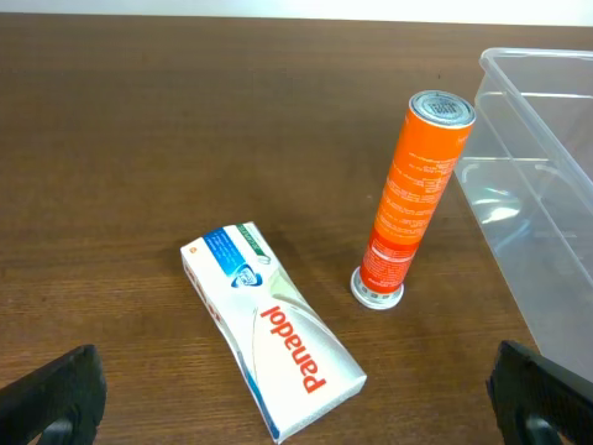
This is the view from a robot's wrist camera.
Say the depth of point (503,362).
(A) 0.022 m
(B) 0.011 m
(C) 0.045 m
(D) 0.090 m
D
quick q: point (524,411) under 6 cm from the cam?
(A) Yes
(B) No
B
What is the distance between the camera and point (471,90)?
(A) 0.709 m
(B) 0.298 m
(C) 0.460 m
C
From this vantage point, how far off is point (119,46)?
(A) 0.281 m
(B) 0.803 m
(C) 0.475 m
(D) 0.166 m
C
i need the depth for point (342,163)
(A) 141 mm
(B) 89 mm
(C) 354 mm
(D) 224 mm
C
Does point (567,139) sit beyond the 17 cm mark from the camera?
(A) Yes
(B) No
A
